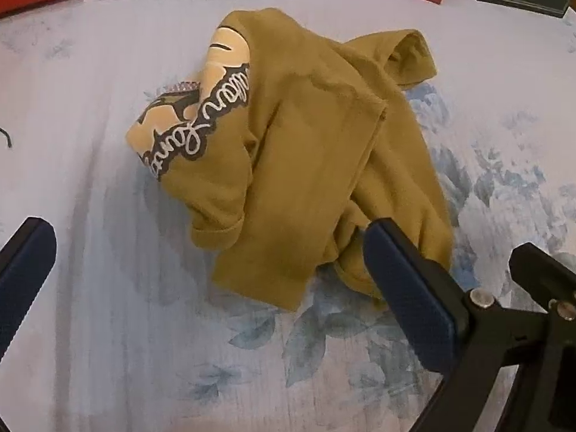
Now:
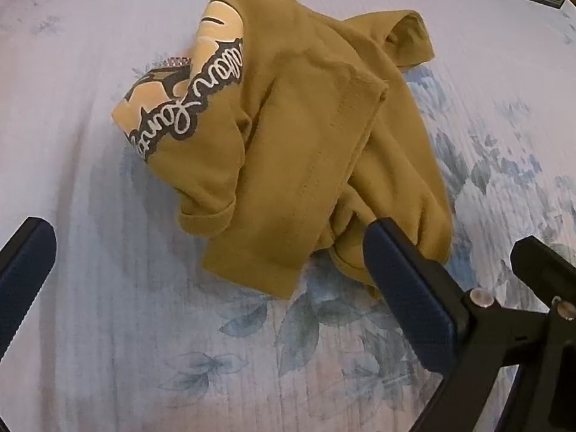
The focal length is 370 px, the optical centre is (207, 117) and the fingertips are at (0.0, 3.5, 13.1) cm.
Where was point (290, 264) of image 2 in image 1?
[296, 277]
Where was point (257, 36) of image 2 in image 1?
[263, 60]
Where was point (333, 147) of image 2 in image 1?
[336, 164]
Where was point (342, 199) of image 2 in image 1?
[345, 214]
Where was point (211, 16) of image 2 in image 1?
[219, 42]
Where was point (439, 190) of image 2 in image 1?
[439, 202]
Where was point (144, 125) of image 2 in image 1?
[156, 147]
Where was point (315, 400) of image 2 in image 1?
[323, 410]
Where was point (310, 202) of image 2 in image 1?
[315, 217]
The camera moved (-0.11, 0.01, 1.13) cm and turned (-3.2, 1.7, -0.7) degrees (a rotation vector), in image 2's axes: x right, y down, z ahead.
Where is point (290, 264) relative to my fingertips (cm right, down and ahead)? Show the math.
Same point in image 1: (296, 277)
Lens distortion: too large to triangulate
Depth by eye: about 18.6 cm
Right of the camera: about 4.5 cm
Down from the camera: about 8.0 cm
Offset = (right, down, depth) - fingertips = (4.5, 8.0, 18.6) - (0.0, 3.5, 13.1) = (4.5, 4.5, 5.5) cm
Would the fingertips close on that exact spot? no
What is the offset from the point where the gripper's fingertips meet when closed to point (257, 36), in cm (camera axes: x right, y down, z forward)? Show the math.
Same point in image 1: (263, 60)
Lens distortion: small
Without the rotation = (263, 60) rotated by (3.2, -1.7, 0.7) degrees = (253, 40)
Shift in x = 253 - 257 = -4 px, too small to triangulate
Depth by eye: about 22.5 cm
Right of the camera: about 3.2 cm
Down from the camera: about -5.0 cm
Offset = (right, down, depth) - fingertips = (3.2, -5.0, 22.5) - (0.0, 3.5, 13.1) = (3.2, -8.5, 9.4) cm
Would the fingertips close on that exact spot? no
